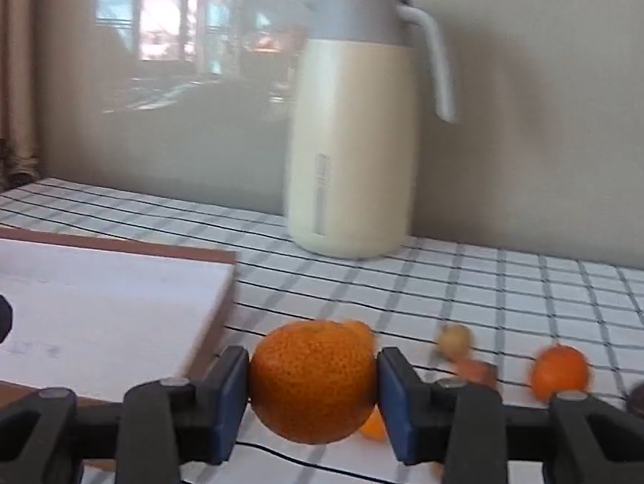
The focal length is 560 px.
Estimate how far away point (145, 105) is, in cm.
76.4
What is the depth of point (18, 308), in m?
0.406
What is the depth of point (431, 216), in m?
0.667
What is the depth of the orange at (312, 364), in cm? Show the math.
Physical size ≈ 3.1 cm
Opposite edges: (312, 321), (312, 443)
Apparent size = 443 - 321 = 122 px
Distance = focal length · physical size / apparent size = 560 · 3.1 / 122 = 14.2 cm
